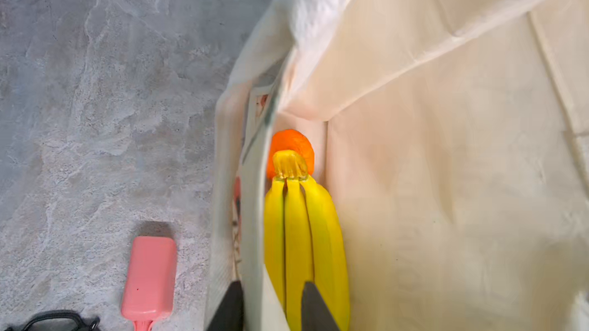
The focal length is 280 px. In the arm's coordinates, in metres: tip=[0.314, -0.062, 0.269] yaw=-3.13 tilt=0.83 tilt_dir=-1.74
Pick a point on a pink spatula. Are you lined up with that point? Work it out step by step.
Pink spatula: at (146, 305)
Spot straight below the gripper: (270, 296)
Offset right in the image ≈ -0.081 m
Offset up in the image ≈ -0.038 m
Image right, in the arm's axes = (cos(yaw), sin(yaw)) = (cos(-3.13), sin(-3.13)) = (-1.000, -0.012)
Image up, in the arm's axes = (-sin(yaw), cos(yaw)) = (0.012, -1.000)
Move = offset right · image right + offset up · image up = -0.081 · (-1.000, -0.012) + (-0.038) · (0.012, -1.000) = (0.081, 0.039) m
Goal = tip + move = (0.314, -0.062) + (0.081, 0.039) = (0.395, -0.023) m
Distance to move = √(0.081² + 0.039²) = 0.090 m
Lined up (within 0.02 m)? 0.090 ≥ 0.02, so no
